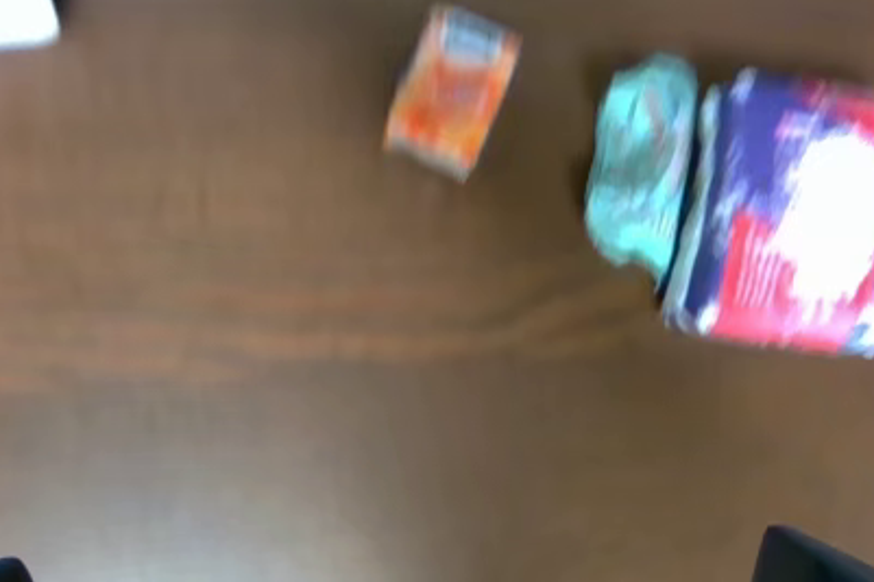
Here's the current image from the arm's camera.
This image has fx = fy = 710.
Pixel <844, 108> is 7.2 centimeters above the table.
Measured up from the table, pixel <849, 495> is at 0.0 centimeters.
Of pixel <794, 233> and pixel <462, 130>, pixel <794, 233> is higher.
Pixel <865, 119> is 7.3 centimeters above the table.
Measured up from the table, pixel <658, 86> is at 4.5 centimeters.
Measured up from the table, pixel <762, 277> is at 5.9 centimeters.
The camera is 39.0 centimeters above the table.
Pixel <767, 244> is 6.2 centimeters above the table.
